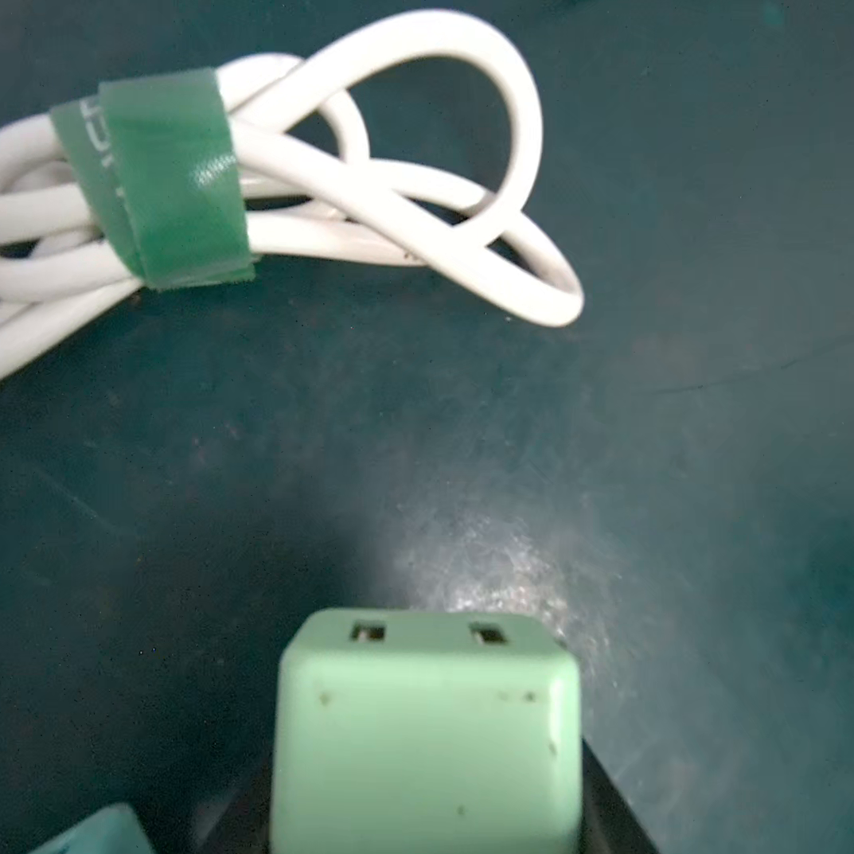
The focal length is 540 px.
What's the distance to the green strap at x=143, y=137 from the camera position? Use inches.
About 3.5 in.

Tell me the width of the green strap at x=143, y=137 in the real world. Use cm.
I'd say 2.5 cm.

